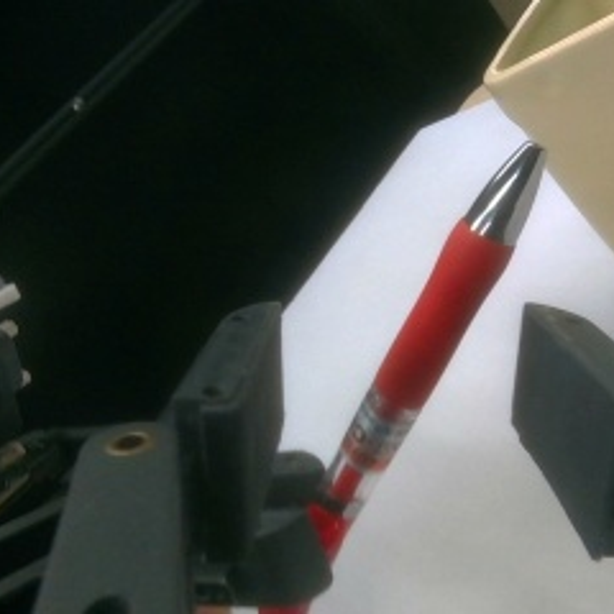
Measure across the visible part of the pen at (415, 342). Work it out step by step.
Actual span ≈ 1.2 cm
Edges: (397, 333), (449, 360)
Apparent span = √((449 - 397)² + (360 - 333)²) = 59 px
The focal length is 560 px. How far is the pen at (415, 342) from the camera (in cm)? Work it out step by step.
Distance from the camera = focal length · actual span / apparent span = 560 · 1.2 / 59 = 11.4 cm
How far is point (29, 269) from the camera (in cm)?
112.7
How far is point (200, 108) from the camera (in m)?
1.279
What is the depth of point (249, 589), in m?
0.128
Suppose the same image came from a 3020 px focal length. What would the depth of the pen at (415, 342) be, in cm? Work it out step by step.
Distance from the camera = focal length · actual span / apparent span = 3020 · 1.2 / 59 = 61.4 cm
